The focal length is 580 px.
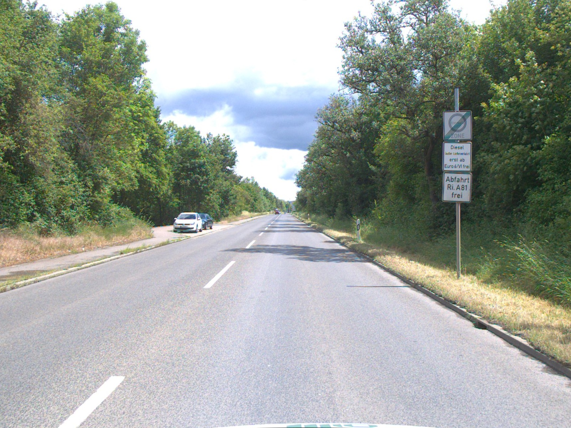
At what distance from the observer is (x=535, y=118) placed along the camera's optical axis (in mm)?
15590

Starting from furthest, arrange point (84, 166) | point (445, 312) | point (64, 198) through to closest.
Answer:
point (84, 166)
point (64, 198)
point (445, 312)

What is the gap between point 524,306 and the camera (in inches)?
331

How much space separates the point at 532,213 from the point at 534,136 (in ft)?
6.49

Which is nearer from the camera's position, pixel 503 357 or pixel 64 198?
pixel 503 357

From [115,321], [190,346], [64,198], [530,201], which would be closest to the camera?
[190,346]

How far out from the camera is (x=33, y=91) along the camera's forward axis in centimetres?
1853

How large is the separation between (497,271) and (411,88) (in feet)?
32.7

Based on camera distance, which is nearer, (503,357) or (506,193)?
(503,357)

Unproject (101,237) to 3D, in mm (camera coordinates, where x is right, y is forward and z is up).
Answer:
(-8372, 26554, -1020)

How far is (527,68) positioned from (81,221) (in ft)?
67.8

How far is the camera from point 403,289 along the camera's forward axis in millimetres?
11365

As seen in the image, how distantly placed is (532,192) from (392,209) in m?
18.0

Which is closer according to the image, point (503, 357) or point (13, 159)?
point (503, 357)

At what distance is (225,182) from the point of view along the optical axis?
78.7 metres

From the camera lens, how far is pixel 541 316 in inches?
300

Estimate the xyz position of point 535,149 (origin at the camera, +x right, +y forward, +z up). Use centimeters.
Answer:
(699, 1589, 171)

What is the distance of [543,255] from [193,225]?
3413 centimetres

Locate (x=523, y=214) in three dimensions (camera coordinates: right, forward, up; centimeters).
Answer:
(719, 1723, -2)

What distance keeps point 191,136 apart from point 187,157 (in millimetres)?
3643

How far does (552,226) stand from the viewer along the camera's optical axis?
529 inches

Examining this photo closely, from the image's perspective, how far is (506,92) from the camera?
16556mm

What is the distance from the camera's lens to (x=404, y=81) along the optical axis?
20.1 m
